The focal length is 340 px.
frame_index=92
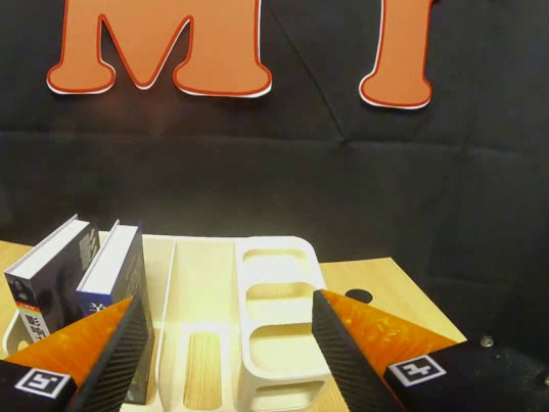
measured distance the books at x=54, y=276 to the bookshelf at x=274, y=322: 23.0 centimeters
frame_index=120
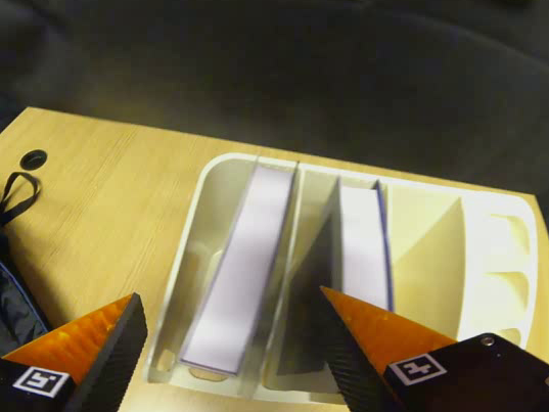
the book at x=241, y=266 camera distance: 20.5 centimeters
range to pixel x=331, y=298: 15.1 centimeters
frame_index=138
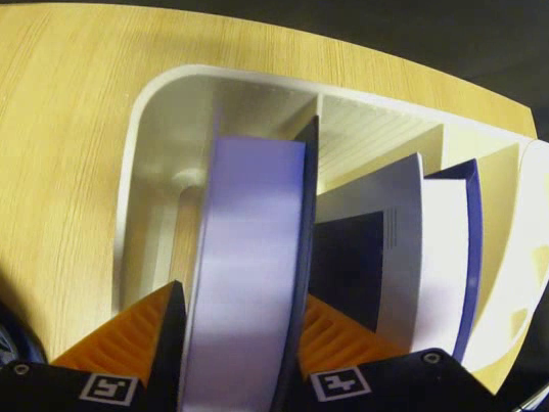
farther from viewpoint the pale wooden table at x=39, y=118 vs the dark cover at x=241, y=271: the pale wooden table
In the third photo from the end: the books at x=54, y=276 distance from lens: 26.1 centimeters
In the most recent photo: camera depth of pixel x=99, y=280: 28.2 centimeters
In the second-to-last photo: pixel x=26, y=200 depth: 41.7 centimeters
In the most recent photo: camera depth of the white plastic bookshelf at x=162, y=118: 16.4 centimeters
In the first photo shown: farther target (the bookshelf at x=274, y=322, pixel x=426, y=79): pixel x=426, y=79
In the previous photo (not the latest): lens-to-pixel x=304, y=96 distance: 40.9 centimeters
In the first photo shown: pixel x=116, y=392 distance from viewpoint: 9.0 centimeters
